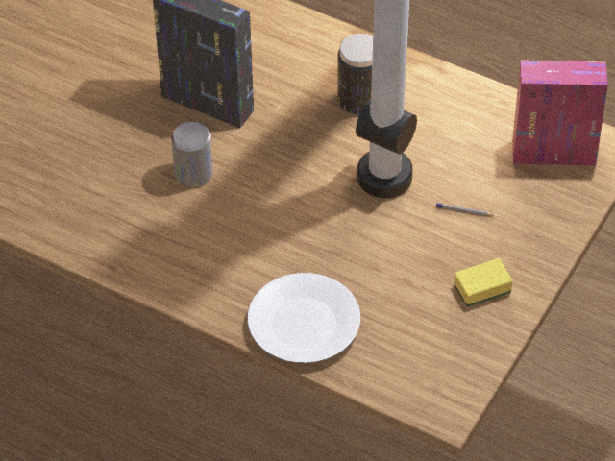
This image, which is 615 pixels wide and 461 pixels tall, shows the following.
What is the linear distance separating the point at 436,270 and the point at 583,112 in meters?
0.404

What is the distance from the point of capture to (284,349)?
144.55 inches

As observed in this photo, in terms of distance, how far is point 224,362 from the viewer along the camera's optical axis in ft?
15.577

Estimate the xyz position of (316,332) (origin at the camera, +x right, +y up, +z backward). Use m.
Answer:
(0.016, -0.183, -3.701)

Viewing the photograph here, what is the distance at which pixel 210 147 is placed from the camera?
3884 mm

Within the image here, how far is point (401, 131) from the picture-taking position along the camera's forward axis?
3775mm

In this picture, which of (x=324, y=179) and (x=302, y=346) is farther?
(x=324, y=179)

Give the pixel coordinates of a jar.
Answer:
(355, 72)

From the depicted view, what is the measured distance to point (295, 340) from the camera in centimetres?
369.0

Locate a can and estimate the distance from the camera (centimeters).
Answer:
(192, 154), 385.3 centimeters

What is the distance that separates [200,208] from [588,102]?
0.750 metres

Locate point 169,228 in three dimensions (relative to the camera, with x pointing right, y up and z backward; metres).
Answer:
(-0.257, 0.004, -3.866)

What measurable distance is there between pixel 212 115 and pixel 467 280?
2.119ft

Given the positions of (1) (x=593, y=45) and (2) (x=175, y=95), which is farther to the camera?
(1) (x=593, y=45)

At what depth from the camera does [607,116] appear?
17.161 feet

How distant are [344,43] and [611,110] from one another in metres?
1.457

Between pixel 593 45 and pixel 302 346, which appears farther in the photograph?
pixel 593 45

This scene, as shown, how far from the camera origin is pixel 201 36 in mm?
3886

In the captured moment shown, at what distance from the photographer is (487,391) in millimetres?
3621
